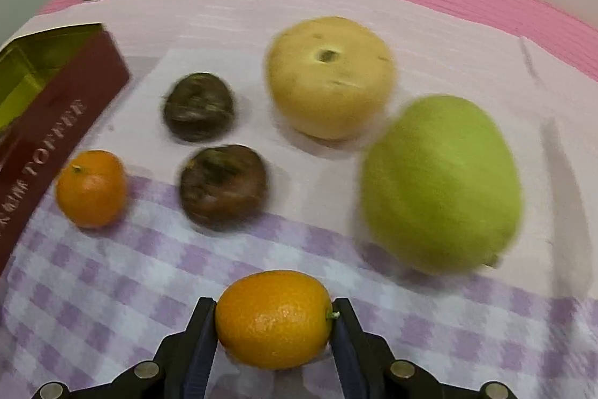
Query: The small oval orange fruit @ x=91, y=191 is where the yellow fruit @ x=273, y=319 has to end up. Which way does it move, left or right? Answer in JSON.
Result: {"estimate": "left"}
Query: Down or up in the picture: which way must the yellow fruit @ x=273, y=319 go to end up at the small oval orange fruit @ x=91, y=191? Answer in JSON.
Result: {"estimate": "up"}
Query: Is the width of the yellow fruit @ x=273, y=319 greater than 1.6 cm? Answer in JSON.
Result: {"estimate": true}
